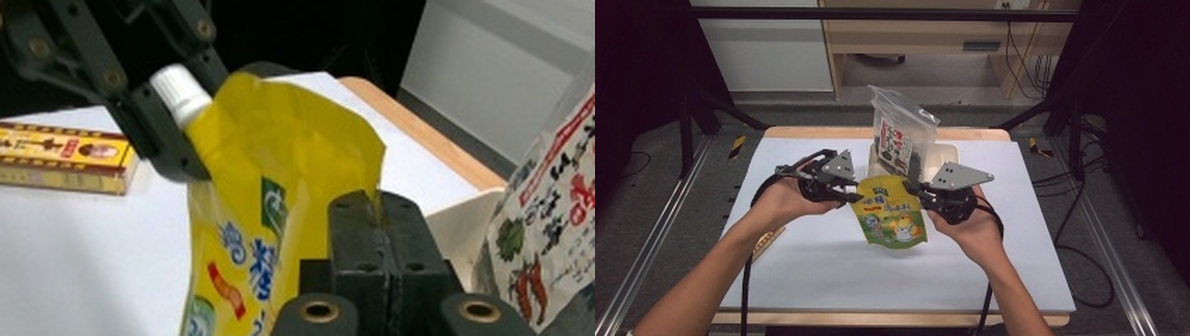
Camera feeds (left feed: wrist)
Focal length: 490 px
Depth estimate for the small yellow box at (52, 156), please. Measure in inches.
16.5 in

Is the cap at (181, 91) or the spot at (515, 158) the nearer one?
the cap at (181, 91)

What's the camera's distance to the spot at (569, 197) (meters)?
0.229 m

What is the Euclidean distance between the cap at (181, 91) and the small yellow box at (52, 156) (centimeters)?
28.8 cm

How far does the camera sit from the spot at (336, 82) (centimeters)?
64.9 cm

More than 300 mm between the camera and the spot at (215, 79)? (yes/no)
no

